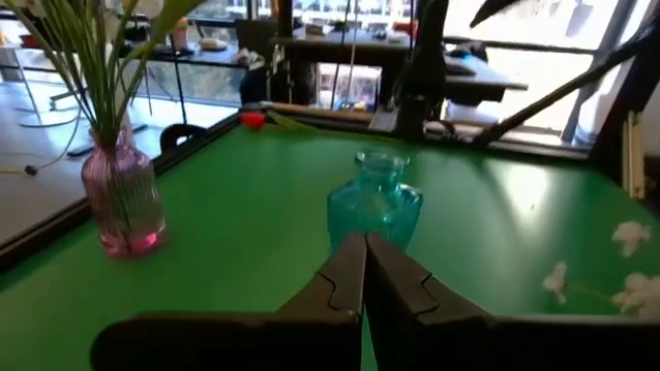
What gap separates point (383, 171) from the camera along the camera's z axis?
0.282 m

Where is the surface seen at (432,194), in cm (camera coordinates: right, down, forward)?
(15.4, 1.4, 50.1)

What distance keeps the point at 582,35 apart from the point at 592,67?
10.439 feet

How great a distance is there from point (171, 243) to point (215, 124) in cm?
35.5

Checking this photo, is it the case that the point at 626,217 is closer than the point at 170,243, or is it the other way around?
the point at 170,243

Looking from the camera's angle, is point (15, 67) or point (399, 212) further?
point (15, 67)

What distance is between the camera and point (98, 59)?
11.29 inches

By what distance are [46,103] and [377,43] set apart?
3.902 meters

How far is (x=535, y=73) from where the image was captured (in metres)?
3.128

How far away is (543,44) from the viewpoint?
303.2cm

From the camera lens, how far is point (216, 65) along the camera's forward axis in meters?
1.939

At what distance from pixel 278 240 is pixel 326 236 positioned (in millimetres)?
56

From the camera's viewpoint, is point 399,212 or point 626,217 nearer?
point 399,212

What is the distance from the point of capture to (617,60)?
0.554 metres

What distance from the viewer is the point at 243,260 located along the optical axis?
349mm

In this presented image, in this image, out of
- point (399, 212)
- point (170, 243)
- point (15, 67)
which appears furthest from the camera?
point (15, 67)

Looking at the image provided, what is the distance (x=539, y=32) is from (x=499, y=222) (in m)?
3.368

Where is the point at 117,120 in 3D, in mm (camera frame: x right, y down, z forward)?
(-197, -60, 310)

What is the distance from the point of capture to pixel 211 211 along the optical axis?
1.390ft

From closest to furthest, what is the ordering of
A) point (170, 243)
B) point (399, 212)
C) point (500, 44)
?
point (399, 212), point (170, 243), point (500, 44)

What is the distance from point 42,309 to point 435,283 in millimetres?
348

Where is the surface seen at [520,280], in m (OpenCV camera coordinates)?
(0.202, 0.101, 0.349)

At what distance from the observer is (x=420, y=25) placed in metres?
0.591
